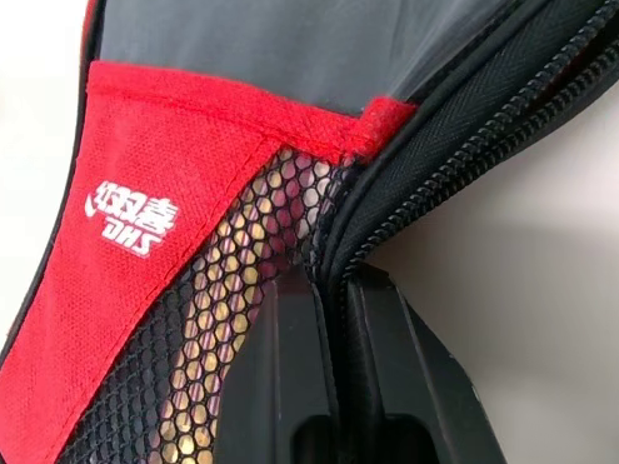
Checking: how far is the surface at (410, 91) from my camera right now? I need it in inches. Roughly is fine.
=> 3
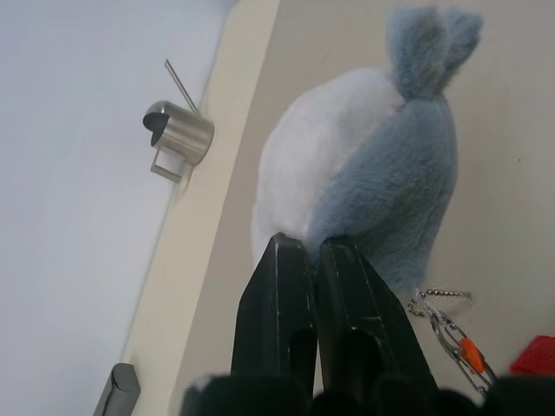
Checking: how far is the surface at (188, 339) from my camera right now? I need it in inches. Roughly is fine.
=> 17
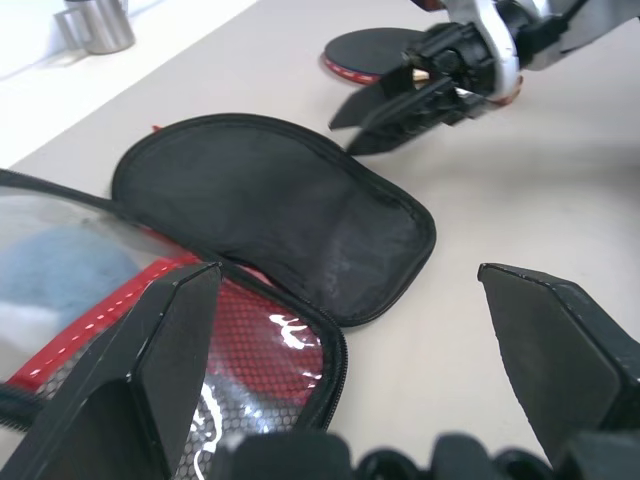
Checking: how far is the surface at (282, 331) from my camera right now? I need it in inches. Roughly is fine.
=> 8
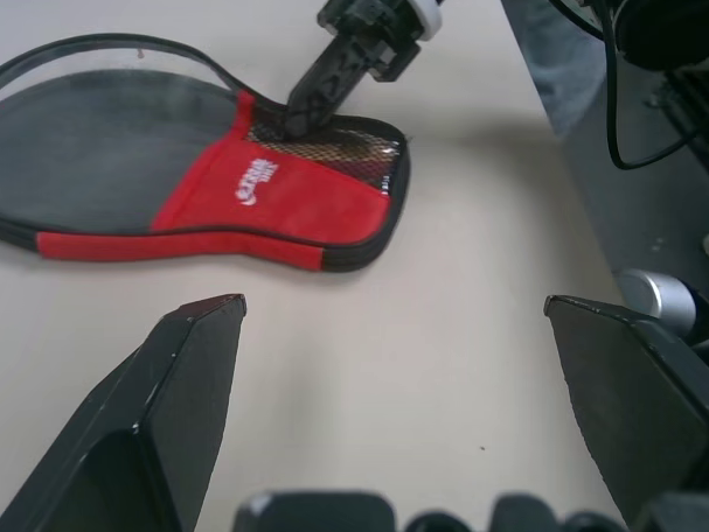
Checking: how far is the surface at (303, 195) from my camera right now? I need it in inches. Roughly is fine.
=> 10
